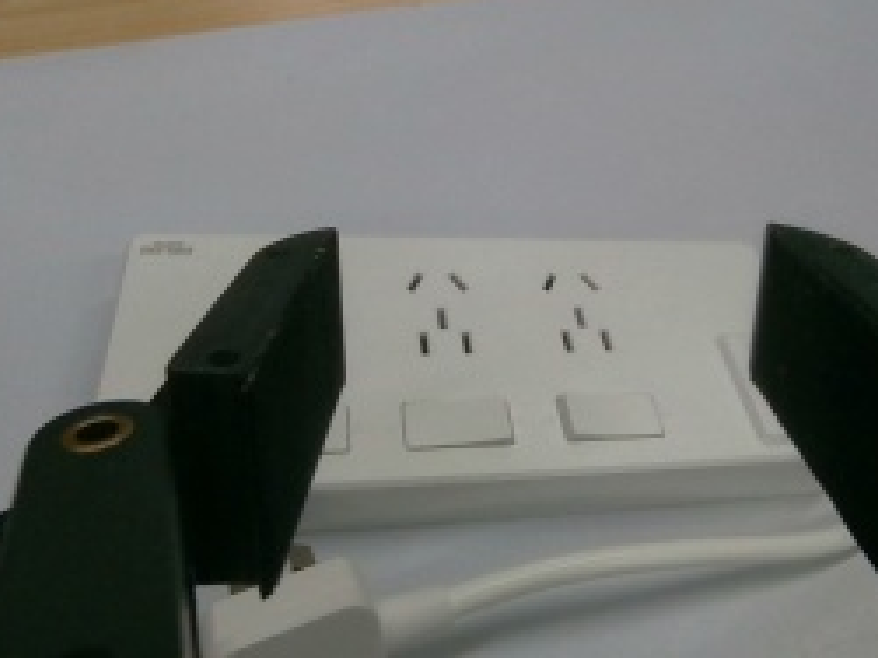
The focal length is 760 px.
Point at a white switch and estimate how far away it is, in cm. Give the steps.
Pixel: (456, 421)
Opposite edges: (403, 426), (508, 420)
Span in pixels = √((508 − 403)² + (426 − 420)²) = 105 px
Physical span ≈ 2.8 cm
Distance from the camera = focal length × physical span / span in pixels = 760 × 2.8 / 105 = 20.3 cm
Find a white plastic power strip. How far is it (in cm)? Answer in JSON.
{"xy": [547, 397], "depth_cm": 21.3}
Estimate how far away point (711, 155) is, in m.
0.354
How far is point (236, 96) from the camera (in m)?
0.323
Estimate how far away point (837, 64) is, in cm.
44.2
